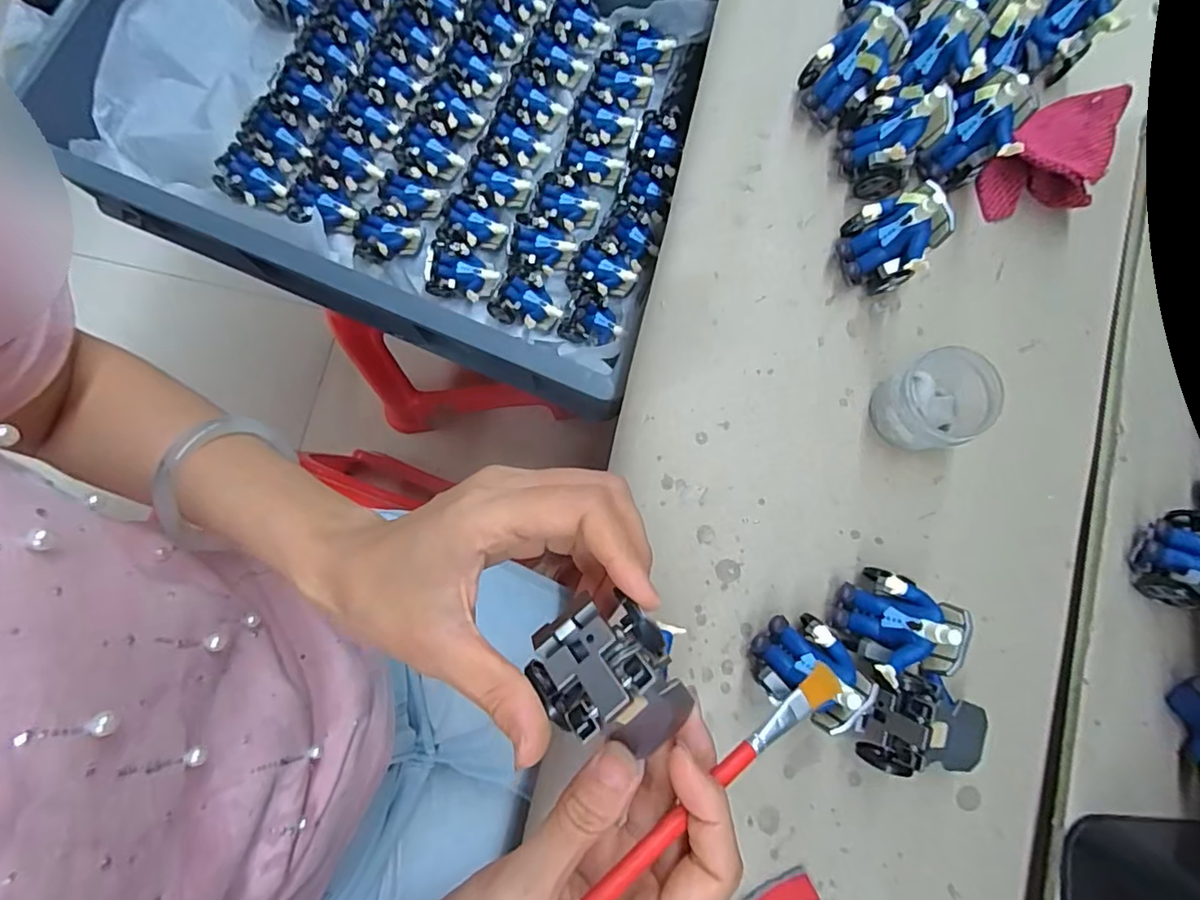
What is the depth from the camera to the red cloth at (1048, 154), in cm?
36.4
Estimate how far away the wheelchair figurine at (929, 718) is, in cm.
30.2
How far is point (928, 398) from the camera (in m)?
0.311
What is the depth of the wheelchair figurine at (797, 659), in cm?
29.9
